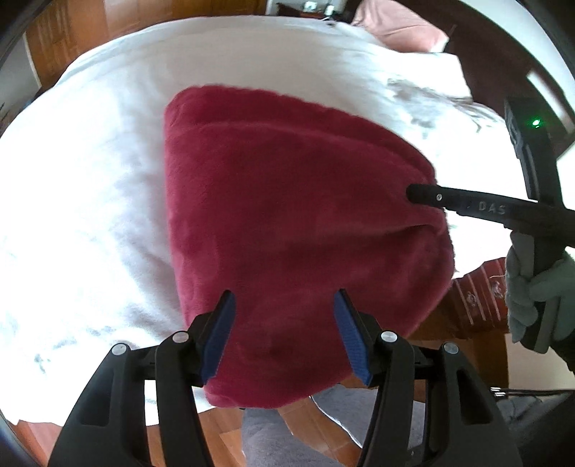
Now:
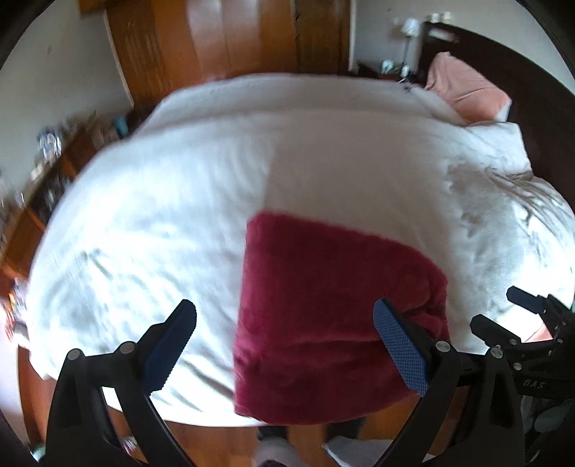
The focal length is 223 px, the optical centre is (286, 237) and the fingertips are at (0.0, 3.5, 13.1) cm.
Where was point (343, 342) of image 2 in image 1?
[346, 238]
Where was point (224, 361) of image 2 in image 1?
[167, 324]
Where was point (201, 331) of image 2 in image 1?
[127, 289]
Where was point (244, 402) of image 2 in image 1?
[219, 387]
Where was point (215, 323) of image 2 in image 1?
[143, 272]
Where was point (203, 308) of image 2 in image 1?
[124, 257]
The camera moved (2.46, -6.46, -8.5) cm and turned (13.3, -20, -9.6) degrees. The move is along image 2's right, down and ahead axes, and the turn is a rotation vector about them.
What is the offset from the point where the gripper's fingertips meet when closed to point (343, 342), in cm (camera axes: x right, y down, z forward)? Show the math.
In image 1: (346, 238)
Lens distortion: too large to triangulate
Depth ≈ 26.9 cm
Right of the camera ≈ 7.6 cm
Down from the camera ≈ 14.1 cm
Offset = (right, down, depth) - fingertips = (7.6, 14.1, 26.9) - (0.0, 3.5, 13.1) = (7.6, 10.6, 13.8) cm
Between the fingers? no
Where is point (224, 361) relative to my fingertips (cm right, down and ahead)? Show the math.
In image 1: (167, 324)
Lens distortion: too large to triangulate
Depth ≈ 27.9 cm
Right of the camera ≈ -9.1 cm
Down from the camera ≈ 18.0 cm
Offset = (right, down, depth) - fingertips = (-9.1, 18.0, 27.9) - (0.0, 3.5, 13.1) = (-9.1, 14.5, 14.8) cm
Between the fingers? no
